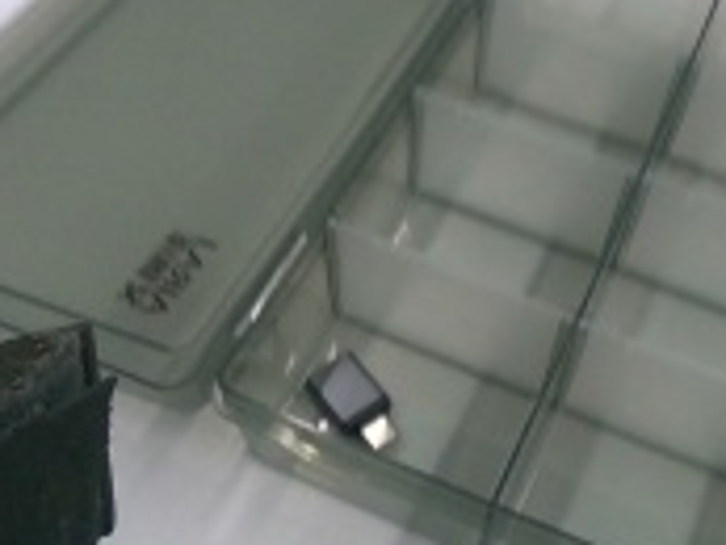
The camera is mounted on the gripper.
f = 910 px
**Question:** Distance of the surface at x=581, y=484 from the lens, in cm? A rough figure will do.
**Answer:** 22 centimetres

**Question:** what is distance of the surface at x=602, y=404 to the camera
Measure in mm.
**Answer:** 223 millimetres

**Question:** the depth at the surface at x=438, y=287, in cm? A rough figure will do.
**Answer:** 22 centimetres

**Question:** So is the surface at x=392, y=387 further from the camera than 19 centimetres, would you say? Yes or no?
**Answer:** Yes

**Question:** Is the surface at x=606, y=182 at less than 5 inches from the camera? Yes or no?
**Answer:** No

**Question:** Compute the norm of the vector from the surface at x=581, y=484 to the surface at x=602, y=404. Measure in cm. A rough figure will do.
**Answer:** 2 centimetres

